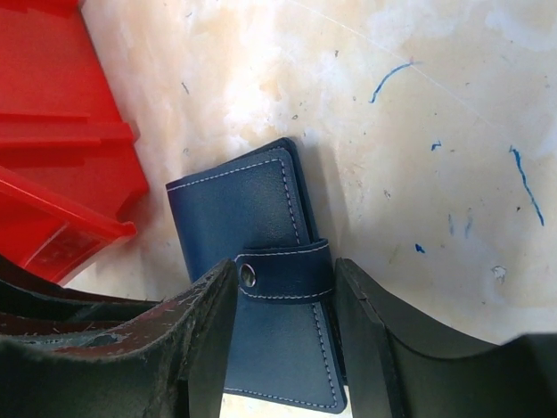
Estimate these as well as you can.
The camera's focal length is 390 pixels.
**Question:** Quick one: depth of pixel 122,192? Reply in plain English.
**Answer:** Roughly 0.207 m.

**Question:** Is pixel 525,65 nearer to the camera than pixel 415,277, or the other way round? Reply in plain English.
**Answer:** Pixel 525,65 is closest.

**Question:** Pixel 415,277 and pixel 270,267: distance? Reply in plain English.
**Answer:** ~0.055 m

